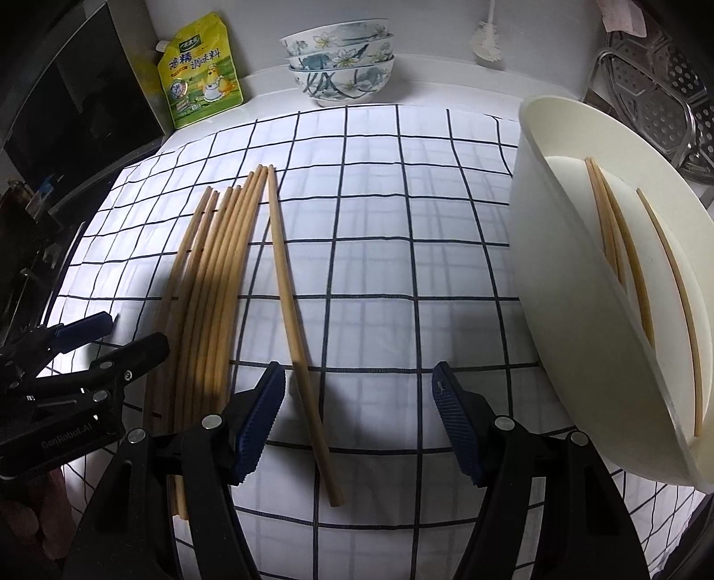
Query: Give the 3D distance separating the cream tray at (580, 339) and the checked cloth at (401, 250). Give it in millimetres.
Result: 108 mm
Query: Note to self: check how much farther the checked cloth at (401, 250) is from the camera than the cream tray at (580, 339). Give it in millimetres.
Result: 83 mm
Query: Estimate the camera's range to the spot at (332, 132). Give it in millimetres.
Result: 207 mm
Query: Of the two, the spot at (407, 443) and the spot at (333, 321), which is closest to the camera?
Result: the spot at (407, 443)
